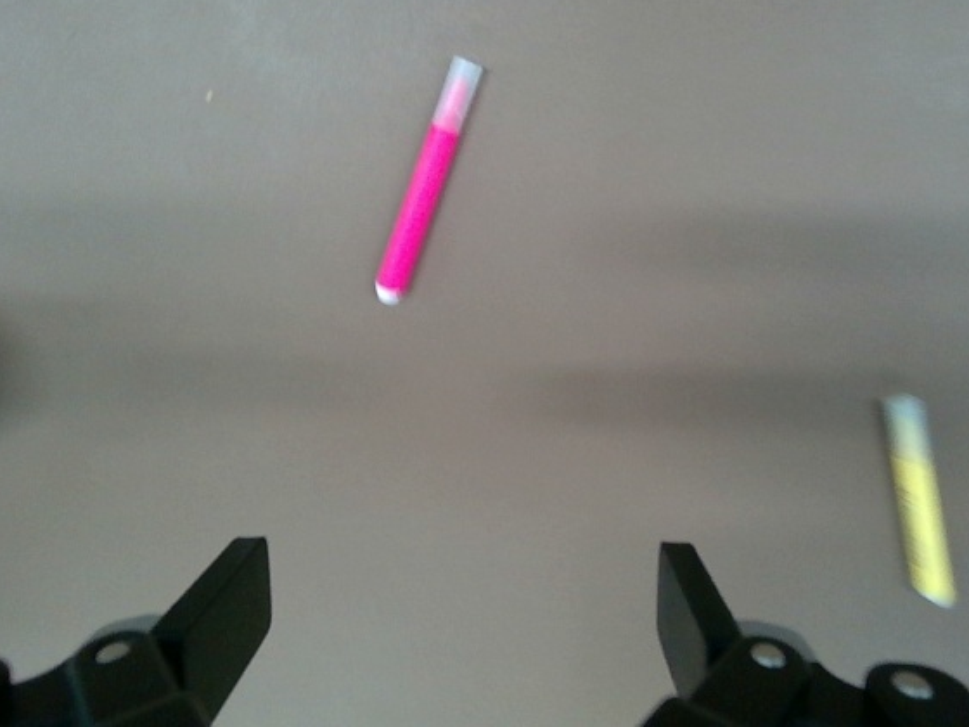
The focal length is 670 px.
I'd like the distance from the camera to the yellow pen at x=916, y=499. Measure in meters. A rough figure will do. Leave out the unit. 0.38
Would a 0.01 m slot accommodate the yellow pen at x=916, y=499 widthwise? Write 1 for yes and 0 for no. 0
